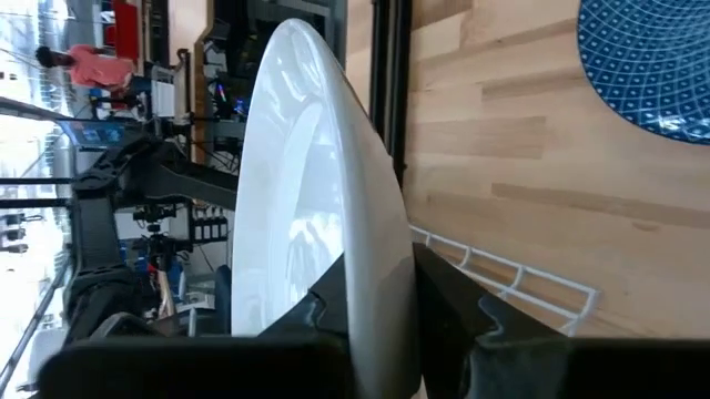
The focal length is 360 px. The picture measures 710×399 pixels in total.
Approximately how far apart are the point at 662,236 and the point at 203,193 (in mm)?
491

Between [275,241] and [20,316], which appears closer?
[275,241]

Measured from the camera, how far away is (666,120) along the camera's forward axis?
25.5 cm

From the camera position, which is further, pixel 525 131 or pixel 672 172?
pixel 525 131

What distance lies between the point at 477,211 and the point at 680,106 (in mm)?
215

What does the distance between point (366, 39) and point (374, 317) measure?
0.621 metres

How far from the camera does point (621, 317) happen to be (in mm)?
305

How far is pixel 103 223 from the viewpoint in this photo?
0.375m

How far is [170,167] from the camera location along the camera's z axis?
1.571 ft

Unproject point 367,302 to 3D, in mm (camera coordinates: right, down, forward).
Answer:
(3, 19, 68)

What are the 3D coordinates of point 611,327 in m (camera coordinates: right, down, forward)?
(0.226, 0.112, 0.311)

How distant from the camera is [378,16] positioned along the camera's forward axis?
1.813ft

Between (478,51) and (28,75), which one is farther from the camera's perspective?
(28,75)

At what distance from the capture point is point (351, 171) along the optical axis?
0.261ft

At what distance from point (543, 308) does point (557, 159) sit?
15.2 cm

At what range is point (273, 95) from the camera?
0.654 ft

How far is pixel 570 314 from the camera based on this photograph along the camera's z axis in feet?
1.117
